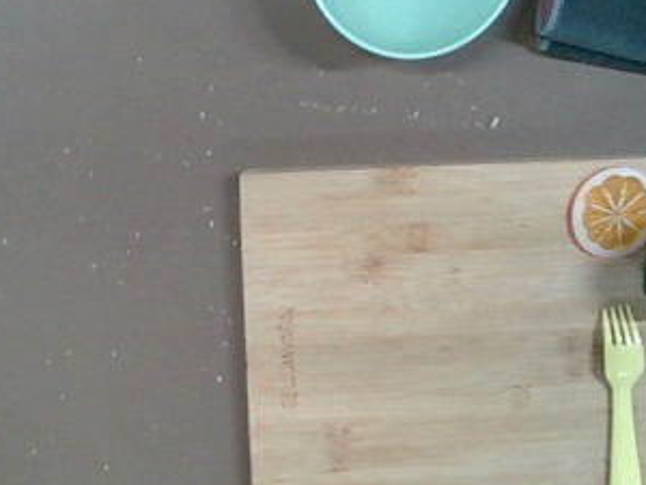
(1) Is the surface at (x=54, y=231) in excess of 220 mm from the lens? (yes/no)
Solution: Yes
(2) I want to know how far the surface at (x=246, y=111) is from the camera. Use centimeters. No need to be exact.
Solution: 51 cm
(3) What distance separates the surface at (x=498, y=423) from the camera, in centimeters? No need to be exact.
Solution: 56 cm
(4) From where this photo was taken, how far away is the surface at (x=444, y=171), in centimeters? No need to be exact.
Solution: 52 cm
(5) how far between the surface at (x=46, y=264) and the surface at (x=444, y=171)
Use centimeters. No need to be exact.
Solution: 26 cm
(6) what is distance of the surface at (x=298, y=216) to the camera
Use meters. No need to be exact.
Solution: 0.51 m
